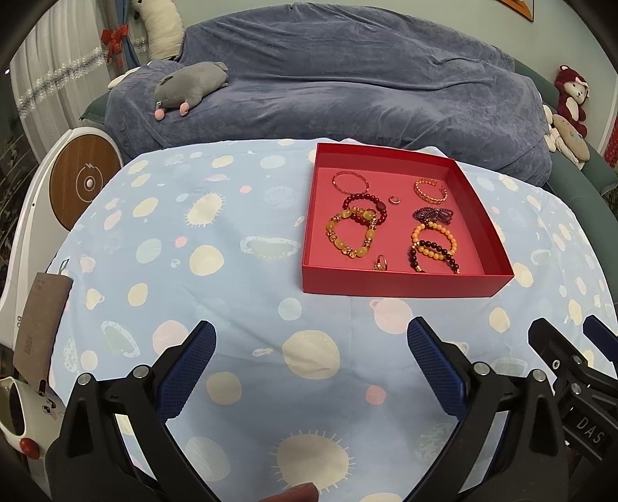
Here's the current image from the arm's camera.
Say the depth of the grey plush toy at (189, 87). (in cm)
Somewhere near 75.0 cm.
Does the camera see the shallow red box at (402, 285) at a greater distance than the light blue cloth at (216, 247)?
No
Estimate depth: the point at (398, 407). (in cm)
It's 17.1 cm away.
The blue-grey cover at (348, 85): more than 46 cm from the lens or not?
Yes
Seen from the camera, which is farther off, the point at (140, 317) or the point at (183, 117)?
My answer is the point at (183, 117).
